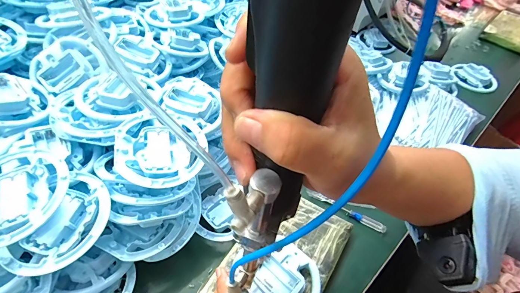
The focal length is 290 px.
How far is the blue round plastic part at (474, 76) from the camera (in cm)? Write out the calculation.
Endpoints: (451, 72), (498, 83)
Physical size ≈ 11.5 cm
Size in pixels = sqrt((498 - 451)^2 + (83 - 72)^2) = 48 px
Depth = focal length * physical size / size in pixels = 290 * 11.5 / 48 = 69.5 cm
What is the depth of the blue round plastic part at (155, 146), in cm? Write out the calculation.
Endpoints: (113, 149), (208, 149)
Physical size ≈ 11.2 cm
Size in pixels = 208 - 113 = 95 px
Depth = focal length * physical size / size in pixels = 290 * 11.2 / 95 = 34.2 cm
